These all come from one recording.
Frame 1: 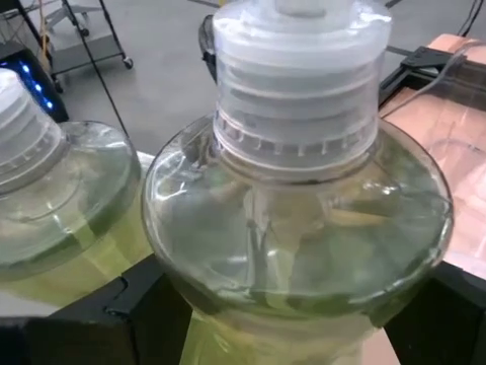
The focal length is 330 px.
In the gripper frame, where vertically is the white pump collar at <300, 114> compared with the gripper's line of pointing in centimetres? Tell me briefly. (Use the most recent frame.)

You need 4.7 cm up.

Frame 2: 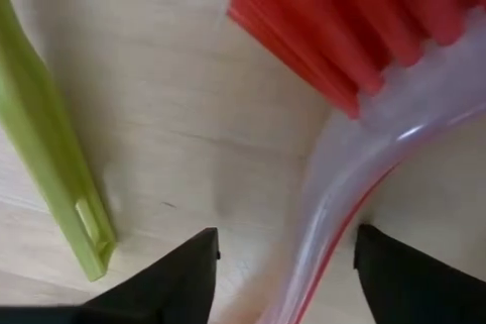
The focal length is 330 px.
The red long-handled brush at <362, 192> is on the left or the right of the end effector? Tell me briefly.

That's right.

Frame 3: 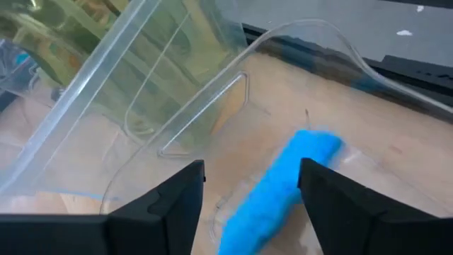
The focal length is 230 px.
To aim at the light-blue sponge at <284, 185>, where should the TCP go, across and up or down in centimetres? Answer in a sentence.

Move 3.4 cm right and 4.9 cm down to align with the light-blue sponge at <284, 185>.

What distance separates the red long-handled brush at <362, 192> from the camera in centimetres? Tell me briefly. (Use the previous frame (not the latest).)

It's roughly 8.6 cm from the lens.

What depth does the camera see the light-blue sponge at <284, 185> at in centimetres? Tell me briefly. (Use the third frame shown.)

17.8 cm or so.

